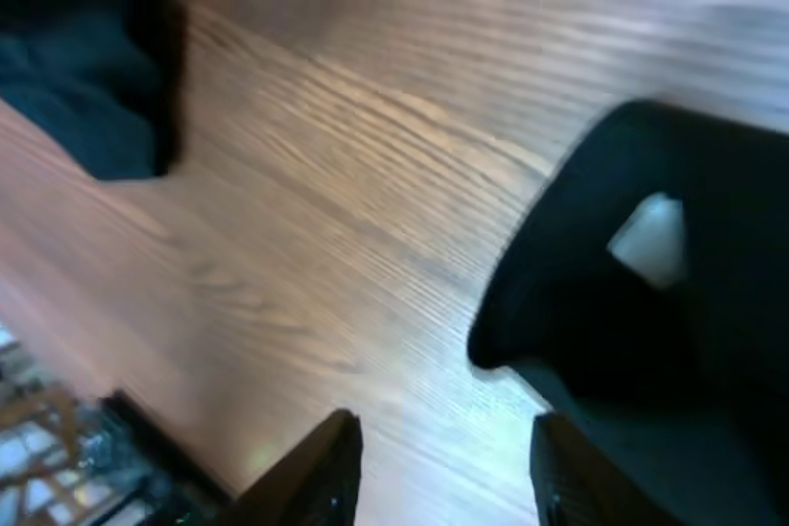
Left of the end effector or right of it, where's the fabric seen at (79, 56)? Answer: To bring the tool in line with the fabric seen at (79, 56), nudge it left.
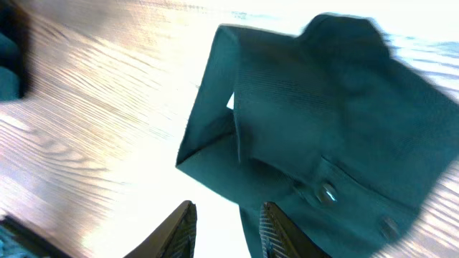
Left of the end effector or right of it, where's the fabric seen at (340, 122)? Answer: To bring the tool in line with the fabric seen at (340, 122), nudge it right.
